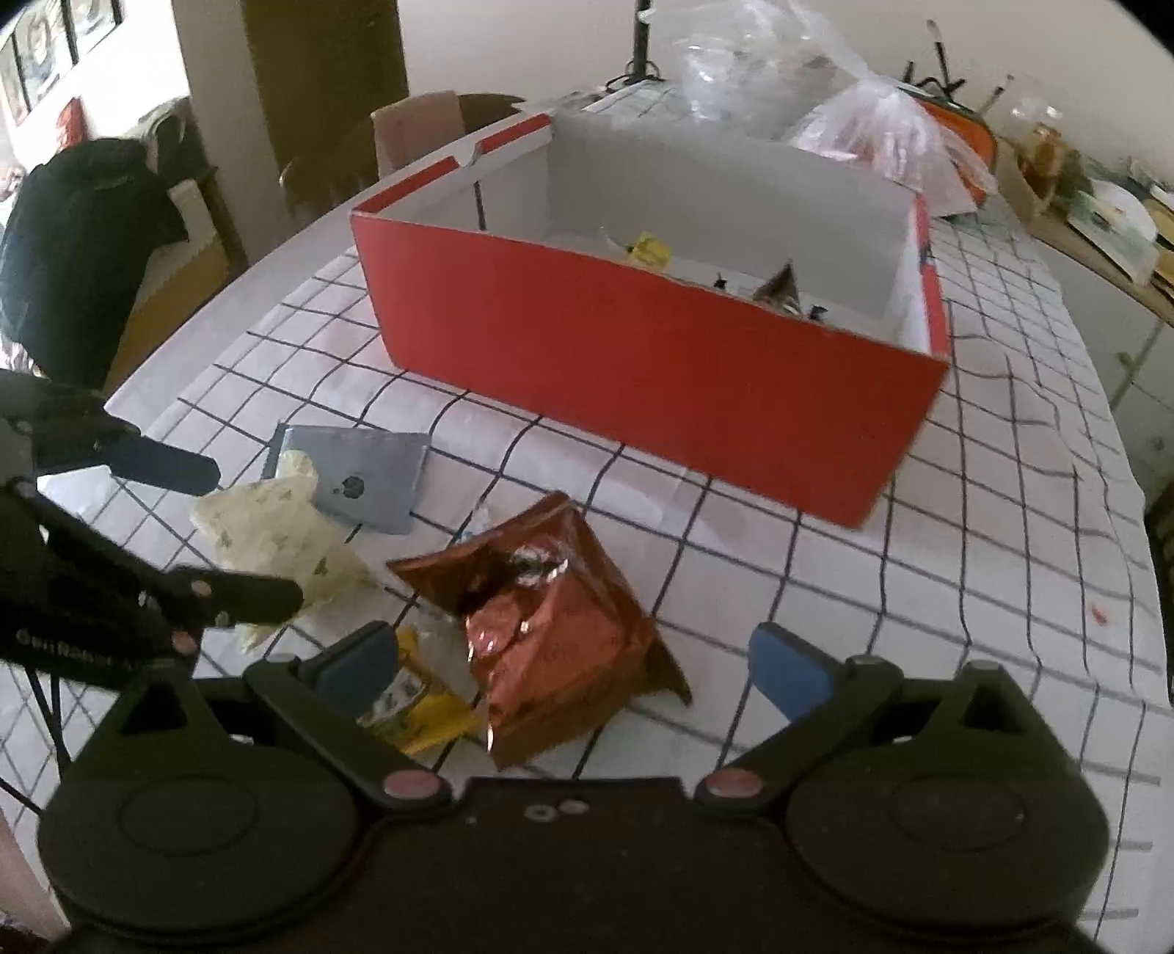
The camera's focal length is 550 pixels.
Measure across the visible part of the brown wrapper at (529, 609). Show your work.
True size ~ 7.9 cm
Edges: (487, 532), (594, 728)
Size in the image = sqrt((594 - 487)**2 + (728 - 532)**2) = 223 px
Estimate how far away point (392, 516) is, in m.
0.25
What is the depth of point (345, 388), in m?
0.31
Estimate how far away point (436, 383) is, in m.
0.31
